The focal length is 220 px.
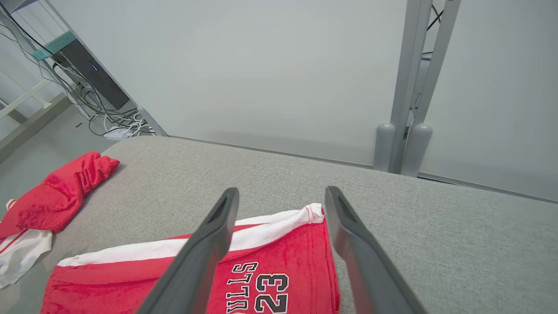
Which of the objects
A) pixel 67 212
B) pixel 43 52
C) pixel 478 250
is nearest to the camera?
pixel 478 250

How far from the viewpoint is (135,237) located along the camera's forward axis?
311 mm

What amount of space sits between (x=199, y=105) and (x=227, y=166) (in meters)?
0.437

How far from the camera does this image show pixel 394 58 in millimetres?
382

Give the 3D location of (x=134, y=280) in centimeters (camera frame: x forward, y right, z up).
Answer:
(24.8, -16.9, -14.4)

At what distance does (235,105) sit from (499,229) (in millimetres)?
618

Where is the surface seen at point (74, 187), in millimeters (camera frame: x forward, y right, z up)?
(382, -371, -54)

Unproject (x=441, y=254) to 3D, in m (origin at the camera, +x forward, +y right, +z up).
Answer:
(0.227, 0.176, -0.104)

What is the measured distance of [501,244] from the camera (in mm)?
224

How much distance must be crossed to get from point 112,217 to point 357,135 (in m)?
0.533

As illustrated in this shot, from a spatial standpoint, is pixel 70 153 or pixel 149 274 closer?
pixel 149 274

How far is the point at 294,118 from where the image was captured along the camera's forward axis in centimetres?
59.4

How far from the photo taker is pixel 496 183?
18.65 inches

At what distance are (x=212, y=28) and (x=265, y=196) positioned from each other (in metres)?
0.414

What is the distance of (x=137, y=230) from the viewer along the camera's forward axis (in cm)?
31.9

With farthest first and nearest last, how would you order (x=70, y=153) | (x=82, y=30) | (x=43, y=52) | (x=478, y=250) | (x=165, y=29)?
(x=70, y=153)
(x=43, y=52)
(x=82, y=30)
(x=165, y=29)
(x=478, y=250)

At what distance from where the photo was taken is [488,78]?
34.0 cm

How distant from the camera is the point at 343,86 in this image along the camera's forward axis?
45.8cm

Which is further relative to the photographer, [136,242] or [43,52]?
[43,52]

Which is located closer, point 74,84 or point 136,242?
point 136,242

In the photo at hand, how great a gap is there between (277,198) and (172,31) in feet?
1.705

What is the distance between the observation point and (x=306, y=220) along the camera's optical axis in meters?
0.273
